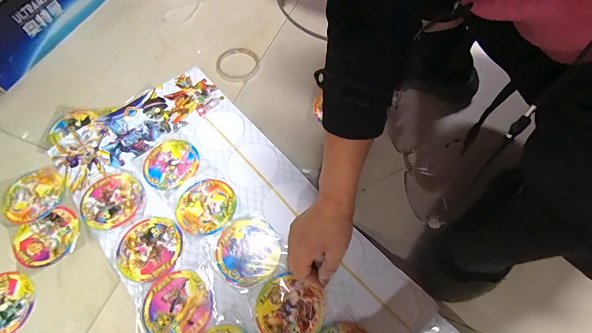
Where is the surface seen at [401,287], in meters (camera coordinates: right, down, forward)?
(0.145, 0.166, 0.452)

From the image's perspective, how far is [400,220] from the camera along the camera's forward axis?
53.1cm

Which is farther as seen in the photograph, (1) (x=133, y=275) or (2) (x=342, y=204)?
(1) (x=133, y=275)

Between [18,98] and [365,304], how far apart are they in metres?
0.78

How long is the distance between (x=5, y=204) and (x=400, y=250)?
65.6 cm

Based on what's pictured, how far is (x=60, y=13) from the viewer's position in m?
0.72

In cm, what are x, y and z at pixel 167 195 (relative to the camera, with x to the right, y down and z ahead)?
(-21.6, 4.8, 55.0)

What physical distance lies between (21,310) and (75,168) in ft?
0.74

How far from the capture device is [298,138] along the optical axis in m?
0.59

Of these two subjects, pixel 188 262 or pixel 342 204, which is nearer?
pixel 342 204

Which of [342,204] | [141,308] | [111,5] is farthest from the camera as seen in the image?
[111,5]

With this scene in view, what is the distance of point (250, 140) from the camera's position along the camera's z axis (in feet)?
1.95

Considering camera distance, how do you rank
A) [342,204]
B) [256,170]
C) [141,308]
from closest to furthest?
[342,204], [141,308], [256,170]

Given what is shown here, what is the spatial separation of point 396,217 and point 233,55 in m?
0.46

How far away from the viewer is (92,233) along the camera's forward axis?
0.51 m

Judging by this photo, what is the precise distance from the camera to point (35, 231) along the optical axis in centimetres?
52.8

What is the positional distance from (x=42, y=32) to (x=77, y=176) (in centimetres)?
36.1

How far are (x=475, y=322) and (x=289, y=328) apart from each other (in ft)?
0.85

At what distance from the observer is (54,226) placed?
0.53m

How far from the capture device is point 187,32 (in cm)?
75.4

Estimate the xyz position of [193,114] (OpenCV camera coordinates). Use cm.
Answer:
(-19.6, -10.0, 62.8)

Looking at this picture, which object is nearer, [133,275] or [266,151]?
[133,275]

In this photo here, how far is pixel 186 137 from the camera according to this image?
602 mm
